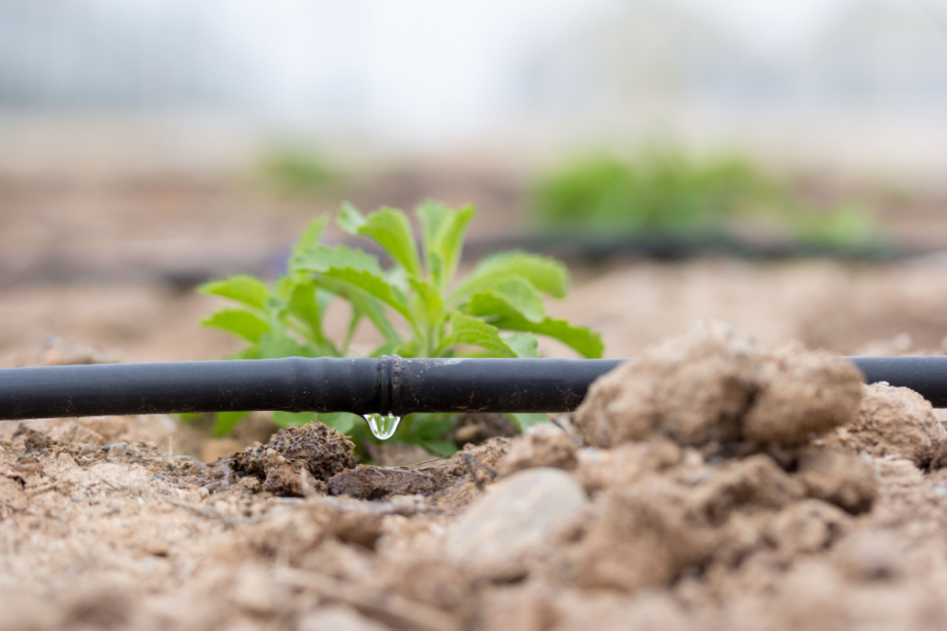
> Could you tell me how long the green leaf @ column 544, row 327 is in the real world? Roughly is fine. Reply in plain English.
It comes to about 0.05 metres.
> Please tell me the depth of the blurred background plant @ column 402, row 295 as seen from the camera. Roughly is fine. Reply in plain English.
It's 0.35 metres away.
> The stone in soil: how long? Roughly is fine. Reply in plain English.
I make the stone in soil about 0.03 metres.
